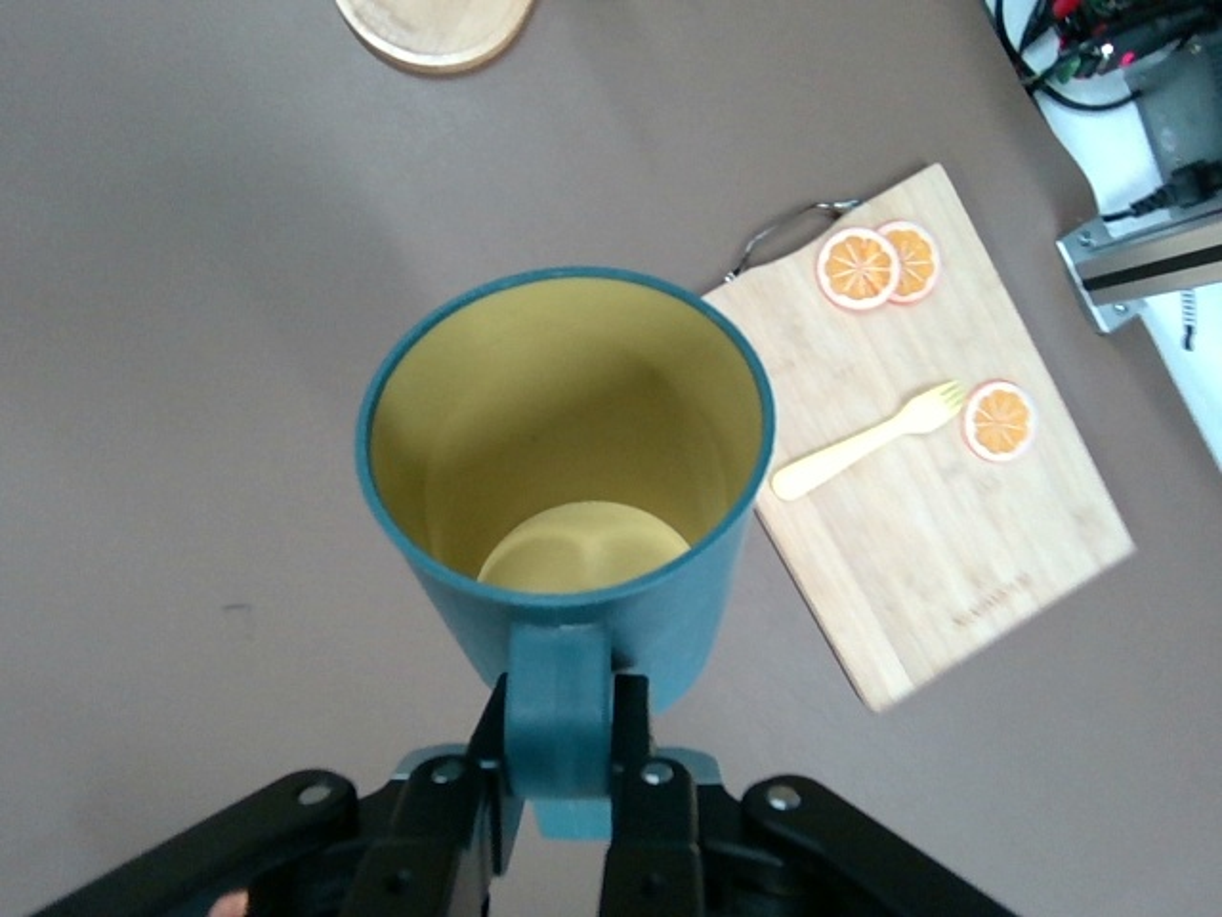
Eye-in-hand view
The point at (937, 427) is 0.018 metres above the work surface.
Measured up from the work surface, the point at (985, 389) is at 0.018 metres.
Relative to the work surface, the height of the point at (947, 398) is 0.021 metres.
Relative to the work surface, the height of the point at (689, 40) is 0.000 metres.
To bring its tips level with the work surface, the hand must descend 0.369 metres.
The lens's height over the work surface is 0.529 metres.
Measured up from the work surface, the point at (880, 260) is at 0.024 metres.
